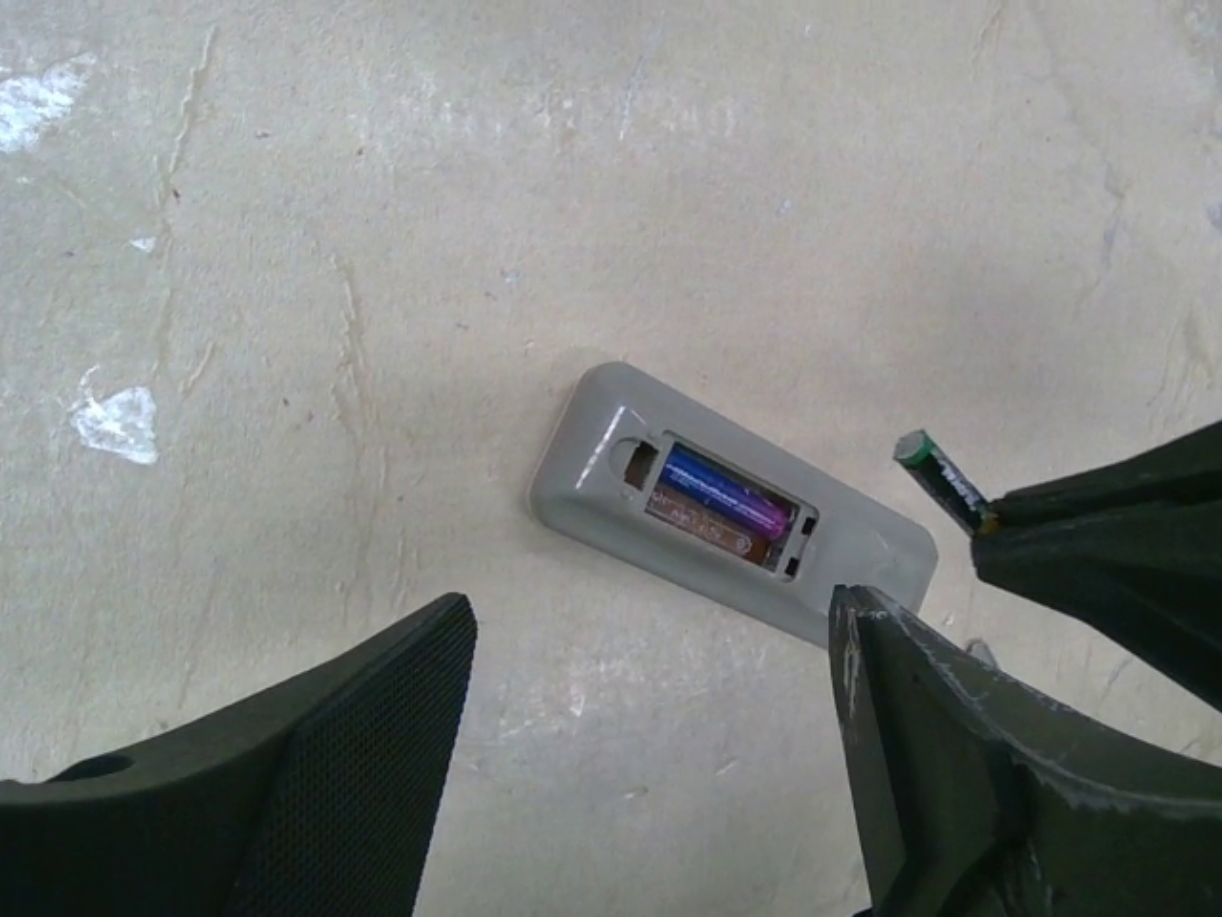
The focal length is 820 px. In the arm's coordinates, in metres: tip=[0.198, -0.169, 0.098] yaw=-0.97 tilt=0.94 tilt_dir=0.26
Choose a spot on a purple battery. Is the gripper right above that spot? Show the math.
Purple battery: pixel (690, 476)
Spot straight below the gripper: (540, 558)
Gap right in the picture ≈ 0.037 m
Gap up in the picture ≈ 0.023 m
Picture right, in the arm's axes = (cos(yaw), sin(yaw)) = (cos(-0.97), sin(-0.97)) = (0.565, -0.825)
Picture up, in the arm's axes = (-sin(yaw), cos(yaw)) = (0.825, 0.565)
Move = gap right * picture right + gap up * picture up = 0.037 * (0.565, -0.825) + 0.023 * (0.825, 0.565) = (0.040, -0.018) m
Goal = tip + move = (0.198, -0.169) + (0.040, -0.018) = (0.238, -0.187) m
Distance to move = sqrt(0.040^2 + (-0.018)^2) = 0.044 m
Lined up (within 0.02 m)? 0.044 >= 0.02, so no
